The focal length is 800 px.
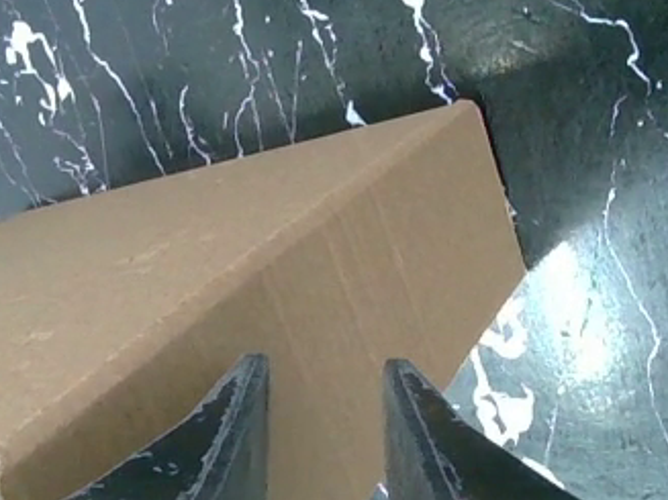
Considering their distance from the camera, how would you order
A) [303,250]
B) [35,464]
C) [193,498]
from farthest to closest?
1. [303,250]
2. [35,464]
3. [193,498]

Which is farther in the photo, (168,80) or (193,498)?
(168,80)

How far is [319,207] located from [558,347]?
0.12 meters

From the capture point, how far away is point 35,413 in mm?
120

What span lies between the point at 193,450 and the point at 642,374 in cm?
19.6

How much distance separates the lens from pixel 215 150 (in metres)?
0.31

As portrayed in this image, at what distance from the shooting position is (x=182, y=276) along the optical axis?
164mm

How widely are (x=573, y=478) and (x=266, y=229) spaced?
16.8 cm

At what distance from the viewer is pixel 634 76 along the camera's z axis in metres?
0.22

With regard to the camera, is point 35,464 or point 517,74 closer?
point 35,464

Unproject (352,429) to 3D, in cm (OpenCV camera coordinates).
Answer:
(0.4, 4.1, 18.2)

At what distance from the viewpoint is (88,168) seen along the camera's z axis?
1.176 ft

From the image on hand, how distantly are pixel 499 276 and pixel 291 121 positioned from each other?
96 mm

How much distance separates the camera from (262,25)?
0.918ft

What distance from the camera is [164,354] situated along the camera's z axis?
13.8 centimetres

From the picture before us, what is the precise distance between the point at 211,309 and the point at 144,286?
0.082 feet

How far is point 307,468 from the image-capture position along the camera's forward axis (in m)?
0.17

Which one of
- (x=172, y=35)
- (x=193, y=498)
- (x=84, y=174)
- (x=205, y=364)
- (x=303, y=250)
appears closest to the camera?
(x=193, y=498)

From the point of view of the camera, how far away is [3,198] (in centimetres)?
40.3

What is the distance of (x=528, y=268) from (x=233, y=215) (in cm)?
10.6

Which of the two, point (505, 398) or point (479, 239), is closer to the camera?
point (479, 239)

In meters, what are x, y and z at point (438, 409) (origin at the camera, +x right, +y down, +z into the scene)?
(0.014, 0.022, 0.111)

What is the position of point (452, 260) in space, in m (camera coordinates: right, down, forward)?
(0.033, 0.003, 0.225)
